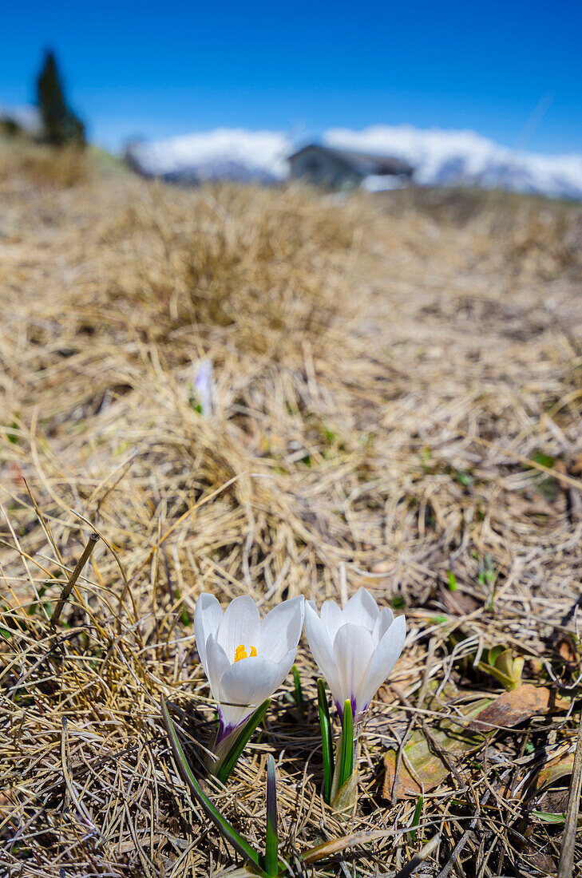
### Estimate the actual length of the dry stick at <73, 577>.
0.030 m.

### Find the depth of the dry stick at <73, 577>.
0.173 m.

### Of the crocus petal at <385, 658> and the dry leaf at <428, 757>, which is a longer way from the camera?
The dry leaf.

### how long the white crocus flower at <245, 652> is?
0.044 m.

### Determine whether the white crocus flower at <245, 652> is narrower than 0.069 m.
Yes.

